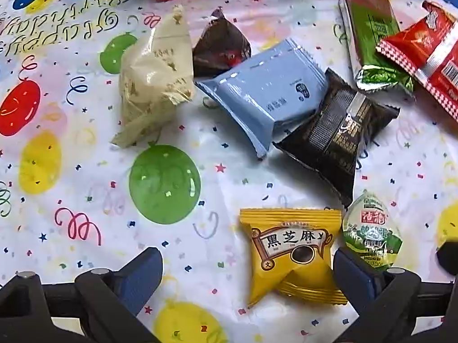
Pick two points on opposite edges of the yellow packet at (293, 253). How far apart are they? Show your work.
True size: about 4.6 cm
Edge pixels: (293, 209), (293, 295)
Apparent size = 295 - 209 = 86 px
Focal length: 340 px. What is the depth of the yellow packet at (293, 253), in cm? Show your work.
Distance = focal length * true size / apparent size = 340 * 4.6 / 86 = 18.2 cm
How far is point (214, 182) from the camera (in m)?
0.20
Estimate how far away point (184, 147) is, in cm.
21.1
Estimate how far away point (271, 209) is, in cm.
18.4
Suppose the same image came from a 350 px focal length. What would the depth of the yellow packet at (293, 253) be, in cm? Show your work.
Distance = focal length * true size / apparent size = 350 * 4.6 / 86 = 18.7 cm
